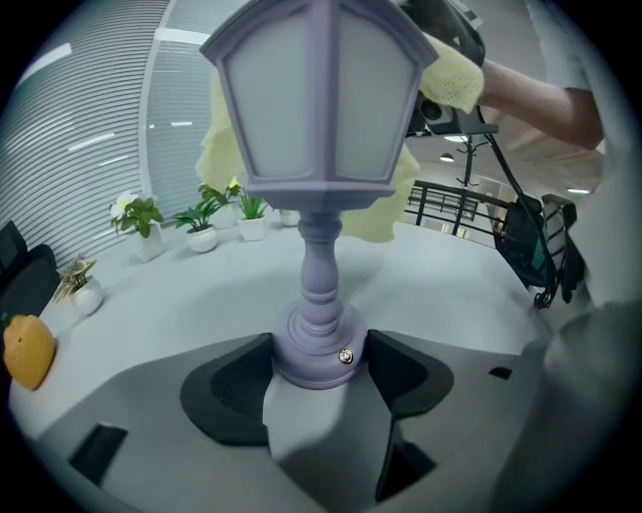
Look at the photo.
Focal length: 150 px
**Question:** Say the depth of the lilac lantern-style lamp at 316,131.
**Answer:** roughly 3.5 cm

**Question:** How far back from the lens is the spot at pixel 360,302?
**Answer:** roughly 15.3 cm

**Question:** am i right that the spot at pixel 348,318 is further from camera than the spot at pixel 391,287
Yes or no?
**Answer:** no

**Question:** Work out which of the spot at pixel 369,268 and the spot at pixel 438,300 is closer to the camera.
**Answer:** the spot at pixel 438,300

